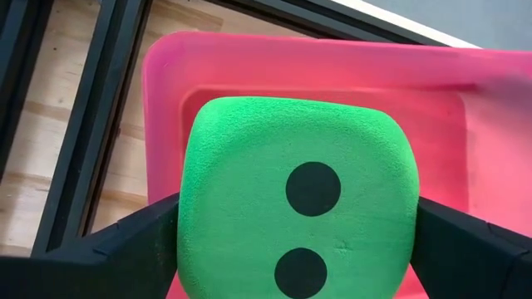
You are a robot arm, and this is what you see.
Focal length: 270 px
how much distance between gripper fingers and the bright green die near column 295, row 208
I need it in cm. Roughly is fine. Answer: 3
